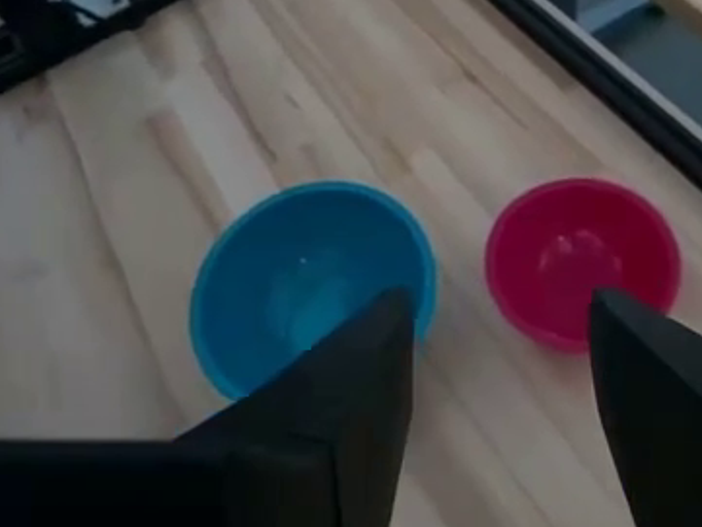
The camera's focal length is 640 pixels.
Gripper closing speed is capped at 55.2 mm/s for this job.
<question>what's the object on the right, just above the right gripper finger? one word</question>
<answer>Bowl</answer>
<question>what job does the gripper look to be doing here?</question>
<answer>Handling bowls, possibly to stack them</answer>
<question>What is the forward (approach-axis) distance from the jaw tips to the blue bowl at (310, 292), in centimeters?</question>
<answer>29.6 cm</answer>
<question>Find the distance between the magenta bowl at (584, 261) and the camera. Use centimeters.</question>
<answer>41.8 cm</answer>
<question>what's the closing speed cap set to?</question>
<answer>The closing speed is capped at 55.2 mm/s.</answer>
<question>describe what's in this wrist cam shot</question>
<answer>A dark gripper is over a light wooden surface with a blue bowl near the middle and a smaller magenta bowl to its right.</answer>
